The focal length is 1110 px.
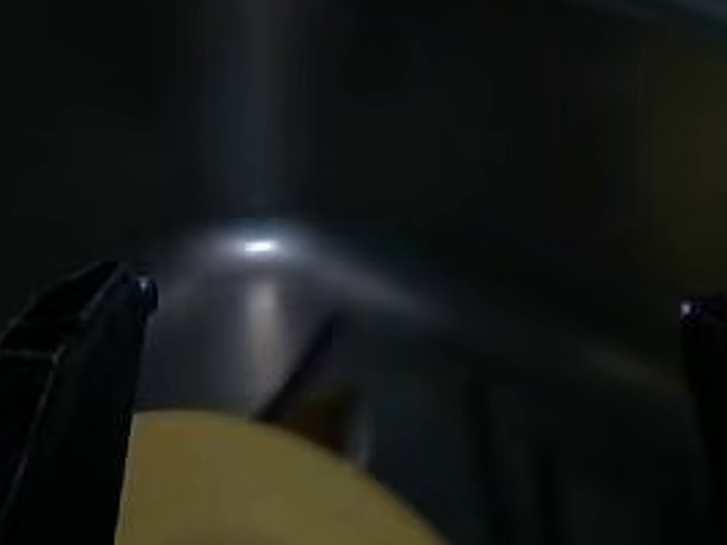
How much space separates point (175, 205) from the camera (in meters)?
0.536

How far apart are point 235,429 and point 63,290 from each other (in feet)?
1.047

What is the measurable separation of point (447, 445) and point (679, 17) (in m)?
0.208

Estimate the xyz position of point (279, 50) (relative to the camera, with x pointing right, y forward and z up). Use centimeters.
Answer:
(-4.1, 52.2, 10.7)

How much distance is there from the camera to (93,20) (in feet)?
1.528

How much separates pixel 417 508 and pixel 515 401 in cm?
7.5

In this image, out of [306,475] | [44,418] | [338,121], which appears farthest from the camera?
[338,121]

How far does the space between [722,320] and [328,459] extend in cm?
33.5

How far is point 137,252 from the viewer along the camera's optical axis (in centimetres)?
53.0

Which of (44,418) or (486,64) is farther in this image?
(486,64)

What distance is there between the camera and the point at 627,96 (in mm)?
451

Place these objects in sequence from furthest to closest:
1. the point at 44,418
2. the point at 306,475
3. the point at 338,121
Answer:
the point at 338,121, the point at 306,475, the point at 44,418

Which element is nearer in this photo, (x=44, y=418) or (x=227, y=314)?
(x=44, y=418)

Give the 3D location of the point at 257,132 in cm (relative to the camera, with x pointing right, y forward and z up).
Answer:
(-5.2, 53.6, 6.9)

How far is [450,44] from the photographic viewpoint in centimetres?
48.8

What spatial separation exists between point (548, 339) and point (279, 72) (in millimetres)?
180

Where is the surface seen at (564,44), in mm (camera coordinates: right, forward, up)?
(85, 458, 96)

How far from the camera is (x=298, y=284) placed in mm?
557

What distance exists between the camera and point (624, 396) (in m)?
0.504

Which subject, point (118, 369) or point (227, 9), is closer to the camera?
point (118, 369)

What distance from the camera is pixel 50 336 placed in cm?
9.4

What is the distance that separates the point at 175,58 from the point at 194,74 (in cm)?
1.3

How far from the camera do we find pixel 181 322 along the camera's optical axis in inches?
21.17
